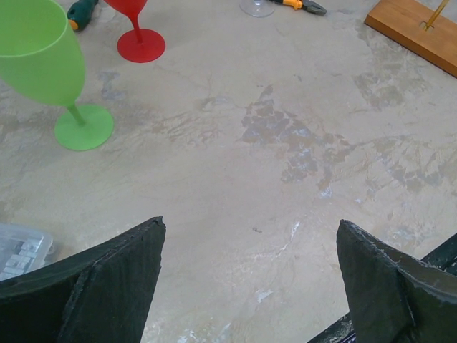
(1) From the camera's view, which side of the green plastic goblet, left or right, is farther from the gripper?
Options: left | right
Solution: left
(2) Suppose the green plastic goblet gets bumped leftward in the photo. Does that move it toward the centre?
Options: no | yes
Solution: no
